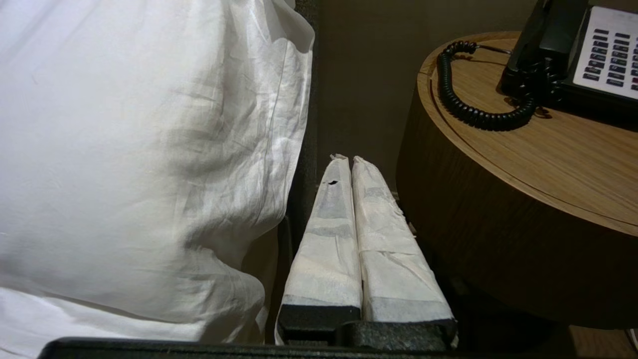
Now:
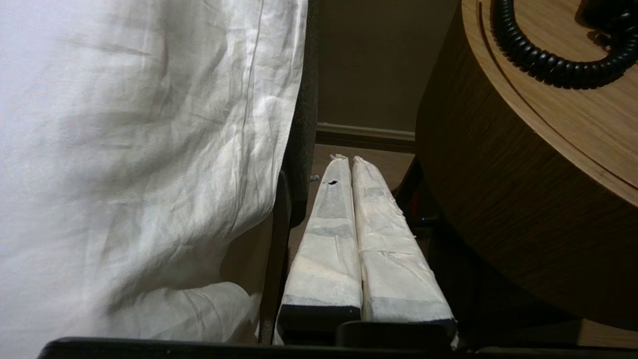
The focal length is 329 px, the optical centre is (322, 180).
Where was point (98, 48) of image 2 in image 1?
[189, 95]
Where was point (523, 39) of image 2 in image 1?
[457, 99]
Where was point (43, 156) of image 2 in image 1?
[158, 149]
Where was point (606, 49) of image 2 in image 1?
[516, 107]
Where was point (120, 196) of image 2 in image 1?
[194, 179]
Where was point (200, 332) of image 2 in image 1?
[233, 288]
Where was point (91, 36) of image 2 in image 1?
[186, 89]
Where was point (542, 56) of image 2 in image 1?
[470, 109]
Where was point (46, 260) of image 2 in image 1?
[154, 207]
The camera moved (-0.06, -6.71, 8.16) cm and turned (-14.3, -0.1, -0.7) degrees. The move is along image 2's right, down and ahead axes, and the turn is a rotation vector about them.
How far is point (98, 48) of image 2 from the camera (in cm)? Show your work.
Same point in image 1: (189, 95)
Lens distortion: small
With the camera's turn undone = (189, 95) rotated by (14.3, 0.1, 0.7) degrees = (177, -3)
Parallax in x = 177 - 98 = 79 px
Pixels from centre = 177 - 322 = -145 px
Depth = (focal length · move right - pixels from centre · move ahead) / parallax = (329 · (-0.06) - (-145) · 8.16) / 79 = (-19.74 - (-1183.2)) / 79 = 1163.46 / 79 = 14.7 cm
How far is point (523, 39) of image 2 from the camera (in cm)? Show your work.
Same point in image 1: (457, 99)
Lens distortion: small
With the camera's turn undone = (457, 99) rotated by (14.3, 0.1, 0.7) degrees = (473, 6)
Parallax in x = 473 - 523 = -50 px
Pixels from centre = 473 - 322 = 151 px
Depth = (focal length · move right - pixels from centre · move ahead) / parallax = (329 · (-0.06) - 151 · 8.16) / (-50) = (-19.74 - 1232.16) / (-50) = -1251.9 / (-50) = 25.0 cm
